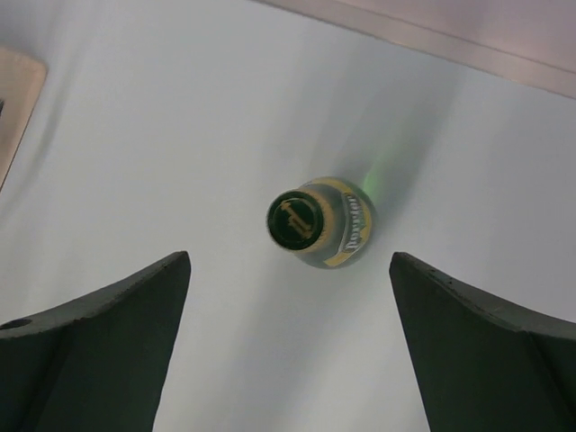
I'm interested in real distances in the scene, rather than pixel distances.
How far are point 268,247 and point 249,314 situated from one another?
0.228ft

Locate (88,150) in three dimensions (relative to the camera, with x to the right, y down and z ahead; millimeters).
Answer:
(-231, -76, 397)

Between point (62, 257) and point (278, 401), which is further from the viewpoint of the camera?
point (62, 257)

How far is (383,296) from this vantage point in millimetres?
320

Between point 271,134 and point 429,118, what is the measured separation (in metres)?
0.15

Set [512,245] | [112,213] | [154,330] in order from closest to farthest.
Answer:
[154,330], [512,245], [112,213]

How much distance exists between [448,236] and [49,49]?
1.603 feet

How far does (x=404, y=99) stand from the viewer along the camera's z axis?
0.32 meters

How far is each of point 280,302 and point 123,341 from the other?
0.26 metres

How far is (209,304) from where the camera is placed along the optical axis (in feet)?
1.17

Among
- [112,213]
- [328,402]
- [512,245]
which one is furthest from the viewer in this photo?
[112,213]

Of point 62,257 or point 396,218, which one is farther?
point 62,257

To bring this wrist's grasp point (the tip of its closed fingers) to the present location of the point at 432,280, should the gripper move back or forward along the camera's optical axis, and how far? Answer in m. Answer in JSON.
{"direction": "back", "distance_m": 0.042}

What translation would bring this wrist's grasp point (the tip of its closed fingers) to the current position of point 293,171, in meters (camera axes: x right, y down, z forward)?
(0.003, -0.062, 0.193)

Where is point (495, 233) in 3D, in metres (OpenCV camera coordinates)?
(0.175, 0.013, 0.301)

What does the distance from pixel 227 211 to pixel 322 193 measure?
20.9cm

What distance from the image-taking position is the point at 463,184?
0.31 meters

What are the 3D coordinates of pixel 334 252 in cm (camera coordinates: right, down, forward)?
(2.3, 1.9, 19.4)

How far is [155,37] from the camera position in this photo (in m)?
0.38

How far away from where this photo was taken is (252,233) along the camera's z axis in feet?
1.15

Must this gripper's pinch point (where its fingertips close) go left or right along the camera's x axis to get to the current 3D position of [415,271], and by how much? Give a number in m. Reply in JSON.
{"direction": "right", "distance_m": 0.044}

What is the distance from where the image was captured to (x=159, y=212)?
1.226 ft

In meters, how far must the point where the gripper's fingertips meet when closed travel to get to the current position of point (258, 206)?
0.20

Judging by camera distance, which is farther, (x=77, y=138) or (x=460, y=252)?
(x=77, y=138)

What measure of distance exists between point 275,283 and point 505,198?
0.22m

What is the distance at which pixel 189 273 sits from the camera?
5.96 inches

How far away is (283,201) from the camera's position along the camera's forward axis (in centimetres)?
15.2
